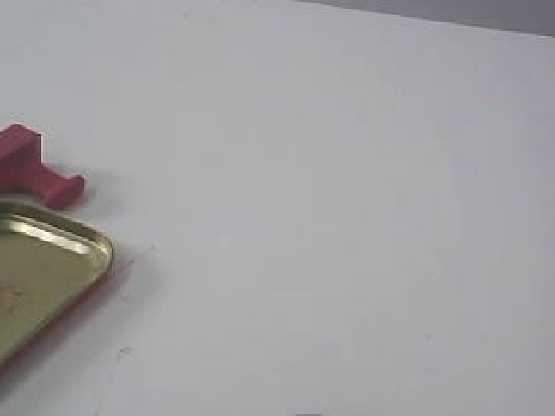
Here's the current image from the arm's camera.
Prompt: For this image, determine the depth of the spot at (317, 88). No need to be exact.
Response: 58 cm

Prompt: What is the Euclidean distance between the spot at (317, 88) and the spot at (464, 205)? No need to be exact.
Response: 16 cm

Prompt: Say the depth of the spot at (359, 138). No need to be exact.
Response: 52 cm

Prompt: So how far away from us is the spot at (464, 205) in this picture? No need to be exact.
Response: 46 cm

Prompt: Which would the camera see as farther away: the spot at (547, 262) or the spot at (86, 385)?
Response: the spot at (547, 262)

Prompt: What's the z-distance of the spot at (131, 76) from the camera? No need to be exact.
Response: 58 cm

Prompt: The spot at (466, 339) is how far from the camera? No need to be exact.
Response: 37 cm

